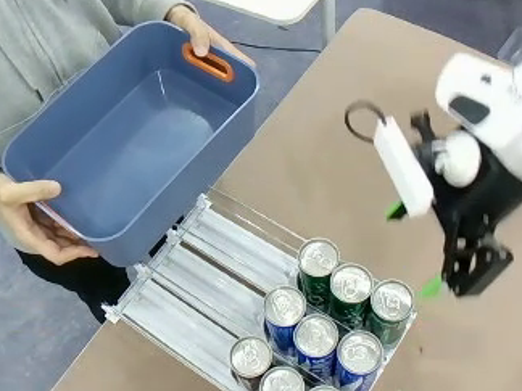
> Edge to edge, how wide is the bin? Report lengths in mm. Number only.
273
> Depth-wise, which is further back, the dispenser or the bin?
dispenser
